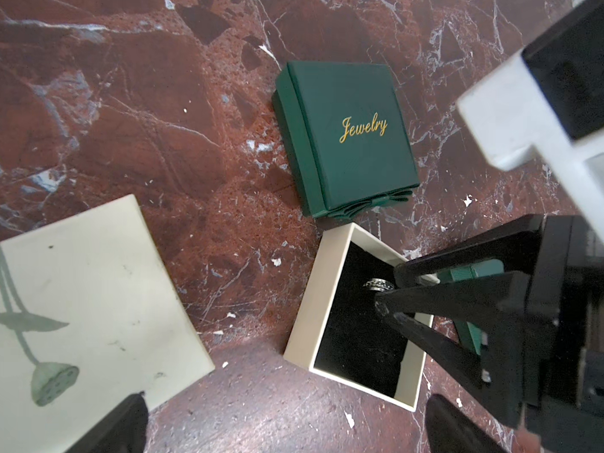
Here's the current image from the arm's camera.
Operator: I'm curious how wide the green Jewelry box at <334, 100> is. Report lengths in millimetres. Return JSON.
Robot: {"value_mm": 85}
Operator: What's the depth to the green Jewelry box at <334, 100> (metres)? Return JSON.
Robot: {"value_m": 0.177}
